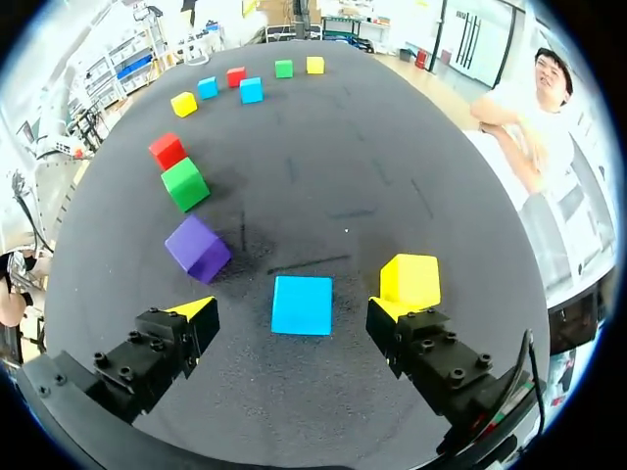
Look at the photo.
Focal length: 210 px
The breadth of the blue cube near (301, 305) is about 31 millimetres.
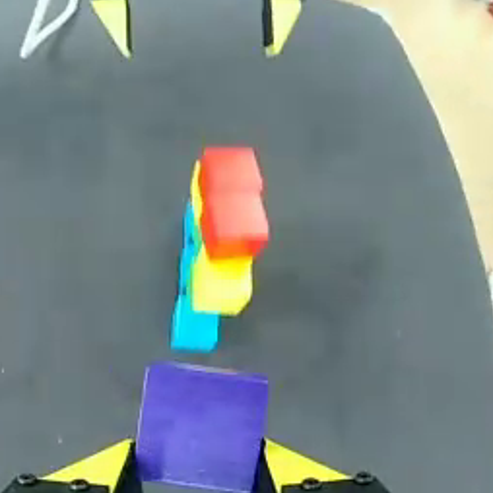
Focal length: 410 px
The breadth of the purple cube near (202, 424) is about 28 millimetres.
